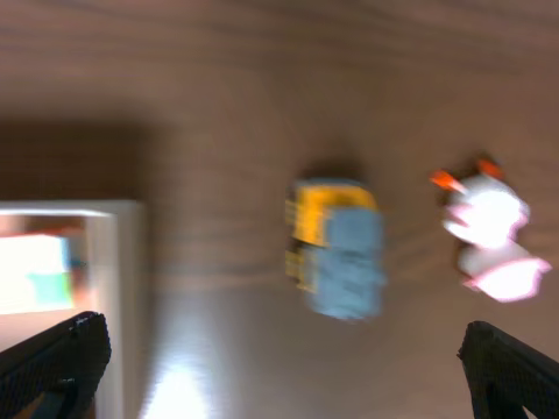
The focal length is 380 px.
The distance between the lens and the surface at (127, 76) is 30.0 cm.
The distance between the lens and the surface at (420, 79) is 33.9 cm.
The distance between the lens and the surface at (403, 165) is 34.3 cm.
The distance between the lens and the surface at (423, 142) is 34.5 cm.
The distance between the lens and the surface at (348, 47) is 32.6 cm.
